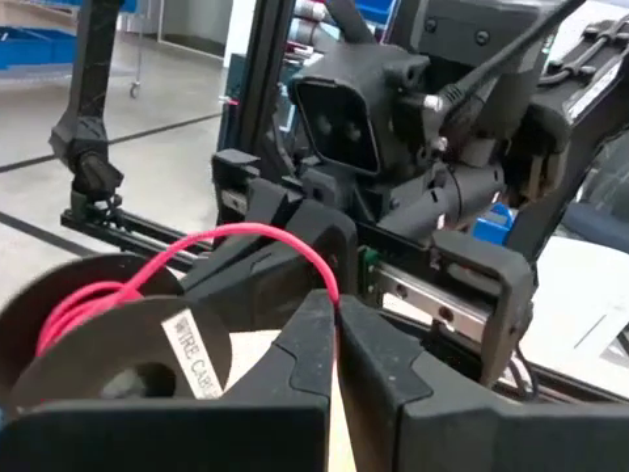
Is it the case that the spool near 104,348 lies farther from the camera than pixel 138,112?
nope

How far away from the viewer does pixel 114,387 sit in cm? Just the number.
11.3

If you stretched a string from pixel 199,79 straight to the spool near 104,348, how long would it be in cm? Just the number.
602.4

From this vantage point, how far off is pixel 199,79 in cm? Just the number.
555.6

How far is pixel 285,304 from where the picture was taken in cm? Just the number.
17.2

